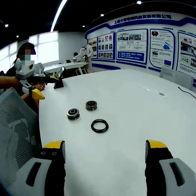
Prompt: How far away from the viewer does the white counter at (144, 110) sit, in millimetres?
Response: About 291 mm.

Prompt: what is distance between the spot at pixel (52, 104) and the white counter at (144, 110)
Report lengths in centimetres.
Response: About 39 cm.

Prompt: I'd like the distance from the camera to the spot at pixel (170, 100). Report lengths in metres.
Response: About 0.35 m.

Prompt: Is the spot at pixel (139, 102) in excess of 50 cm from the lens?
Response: No.

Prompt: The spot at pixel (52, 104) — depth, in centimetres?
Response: About 35 cm.

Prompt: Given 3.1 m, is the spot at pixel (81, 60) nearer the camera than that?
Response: Yes.

